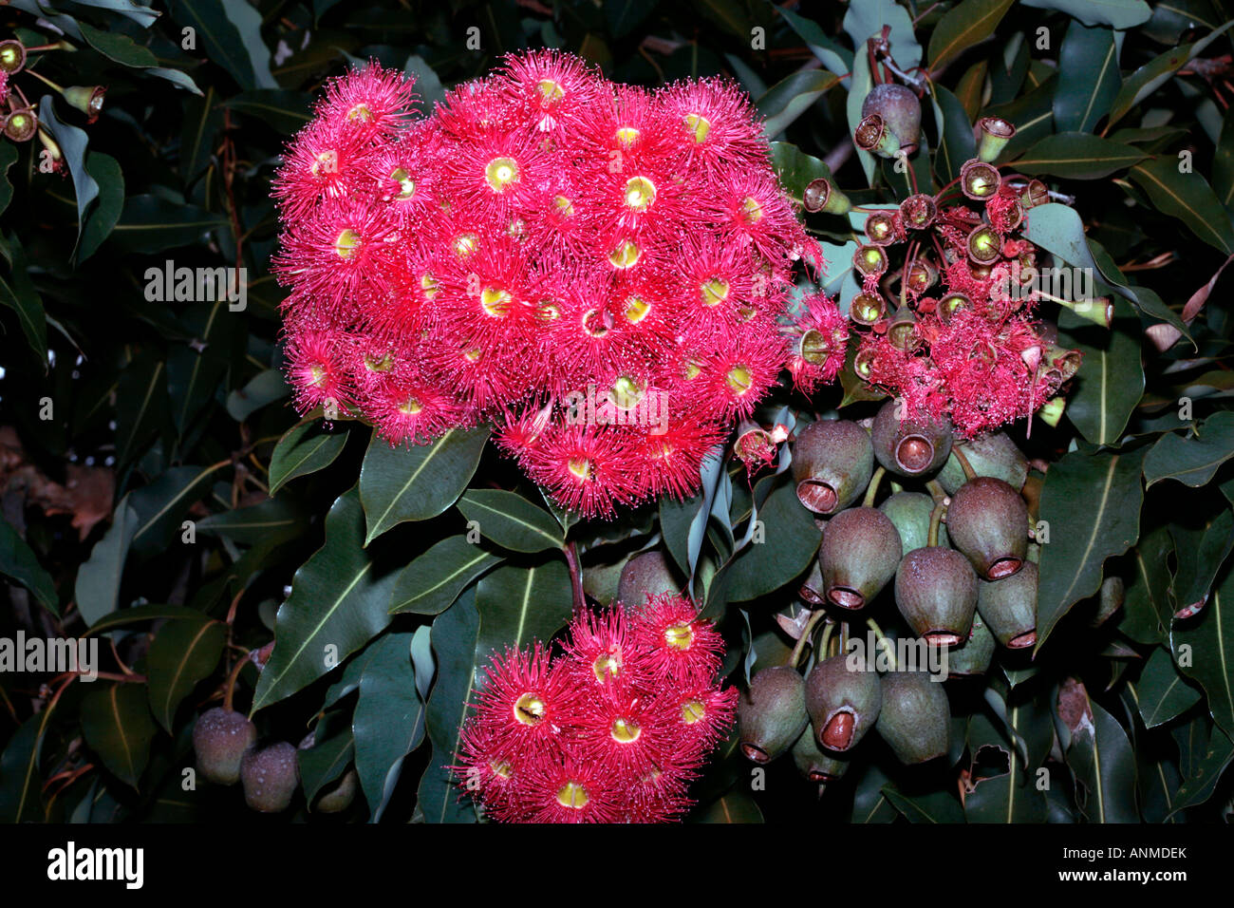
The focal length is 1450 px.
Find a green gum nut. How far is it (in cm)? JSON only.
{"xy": [858, 556], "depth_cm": 40.0}
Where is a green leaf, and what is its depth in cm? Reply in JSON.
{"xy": [451, 713], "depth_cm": 42.7}
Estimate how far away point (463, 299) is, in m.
0.38
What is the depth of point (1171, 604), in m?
0.43
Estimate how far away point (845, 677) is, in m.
0.41
